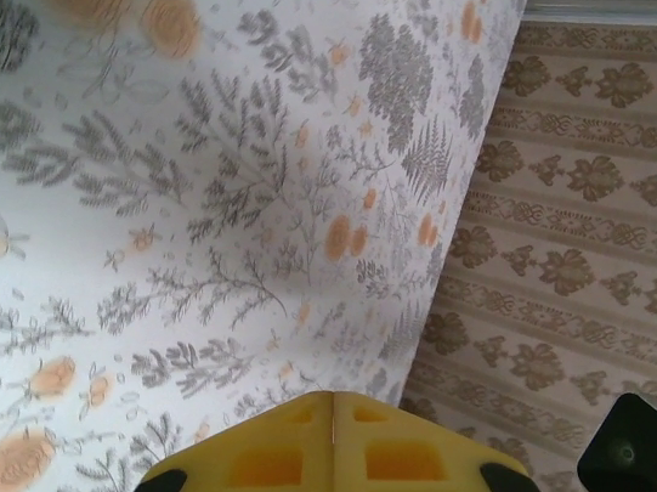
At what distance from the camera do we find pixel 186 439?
0.292 m

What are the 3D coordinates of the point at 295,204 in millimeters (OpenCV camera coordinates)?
(-23, -28, 325)

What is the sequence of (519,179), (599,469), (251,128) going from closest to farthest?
(599,469) < (251,128) < (519,179)

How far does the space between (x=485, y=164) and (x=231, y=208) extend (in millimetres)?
580

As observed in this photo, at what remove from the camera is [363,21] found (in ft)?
1.099

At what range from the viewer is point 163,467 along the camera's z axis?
65mm

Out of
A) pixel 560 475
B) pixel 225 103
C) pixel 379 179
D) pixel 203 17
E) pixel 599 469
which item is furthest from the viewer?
pixel 560 475

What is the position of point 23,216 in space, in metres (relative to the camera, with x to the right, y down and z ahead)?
(-0.113, -0.011, 0.173)

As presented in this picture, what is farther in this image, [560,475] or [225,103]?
[560,475]

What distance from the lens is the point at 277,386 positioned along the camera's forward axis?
37.2cm

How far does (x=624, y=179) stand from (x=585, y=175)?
49 millimetres

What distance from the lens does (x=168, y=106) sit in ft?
0.701

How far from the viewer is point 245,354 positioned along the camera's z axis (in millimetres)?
323

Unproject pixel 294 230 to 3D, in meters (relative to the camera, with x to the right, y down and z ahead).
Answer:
(-0.024, -0.011, 0.333)

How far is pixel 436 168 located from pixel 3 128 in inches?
18.31

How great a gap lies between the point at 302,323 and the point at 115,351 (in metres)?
0.174

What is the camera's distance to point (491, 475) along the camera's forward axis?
0.061 m

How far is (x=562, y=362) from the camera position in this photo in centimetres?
65.8

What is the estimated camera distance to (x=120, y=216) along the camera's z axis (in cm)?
20.9

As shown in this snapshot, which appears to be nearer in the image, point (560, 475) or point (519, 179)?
point (560, 475)

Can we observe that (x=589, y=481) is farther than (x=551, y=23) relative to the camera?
No

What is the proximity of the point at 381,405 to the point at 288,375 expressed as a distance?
31.2 centimetres

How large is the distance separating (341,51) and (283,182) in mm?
101
